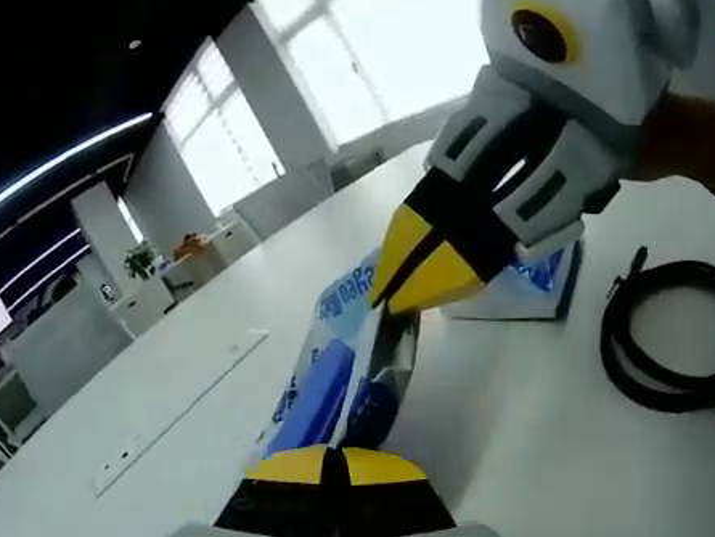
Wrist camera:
farther of the surface at (69,266) and the surface at (333,213): the surface at (69,266)
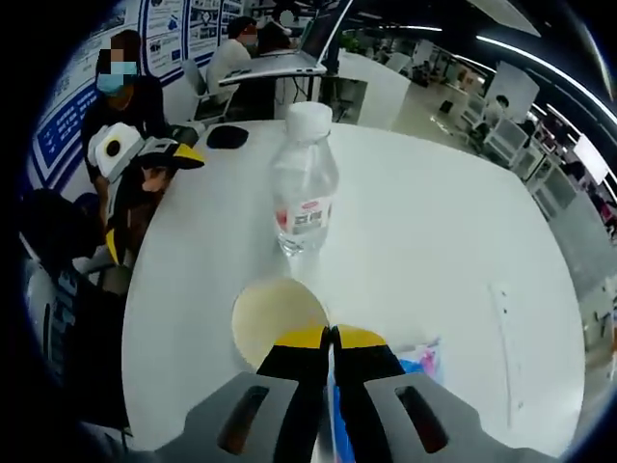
farther of the surface at (313,104) and the surface at (351,81): the surface at (351,81)
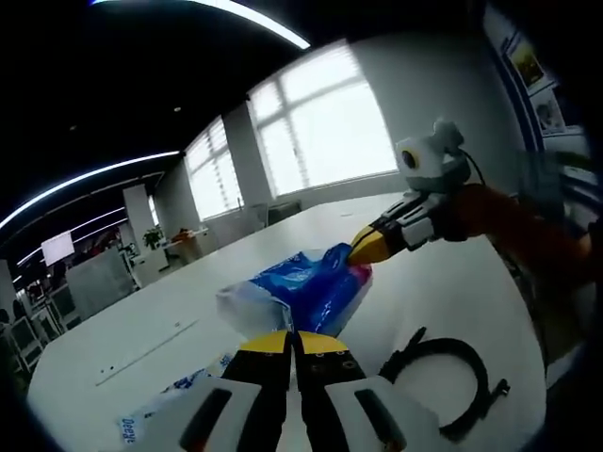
farther of the surface at (447,364) and the surface at (239,236): the surface at (239,236)
